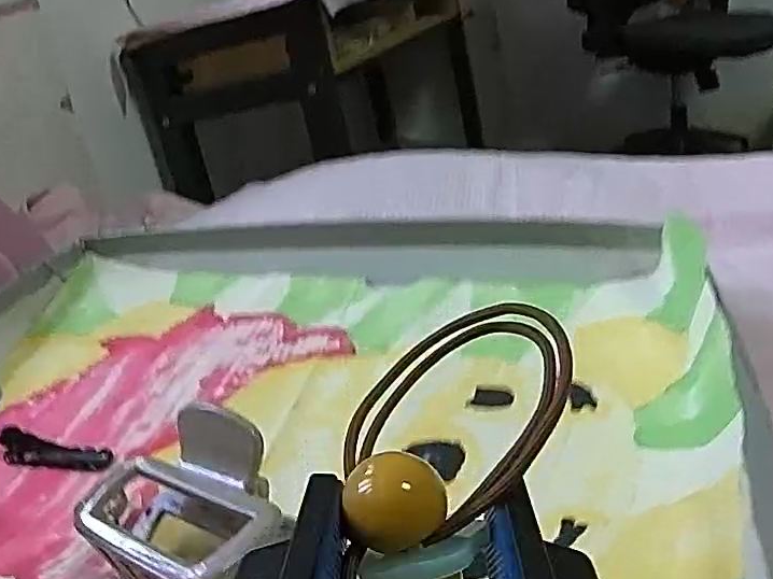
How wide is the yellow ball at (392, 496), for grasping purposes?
The yellow ball at (392, 496): about 1.7 cm.
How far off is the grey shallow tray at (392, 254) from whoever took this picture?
It's 34.4 cm away.
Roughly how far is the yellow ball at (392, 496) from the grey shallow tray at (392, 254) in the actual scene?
Roughly 24.6 cm in a straight line.
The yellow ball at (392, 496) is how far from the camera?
Close to 10.8 cm.
